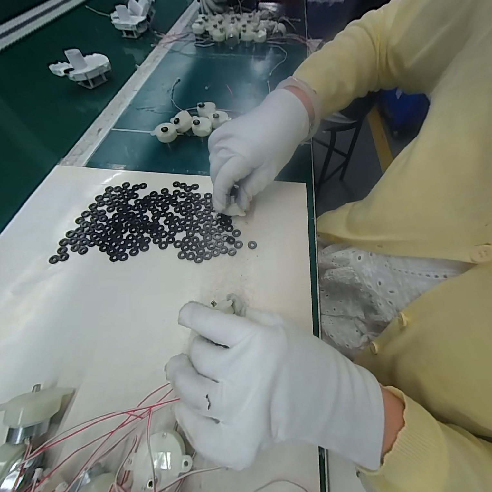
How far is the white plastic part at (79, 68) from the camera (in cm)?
44.0
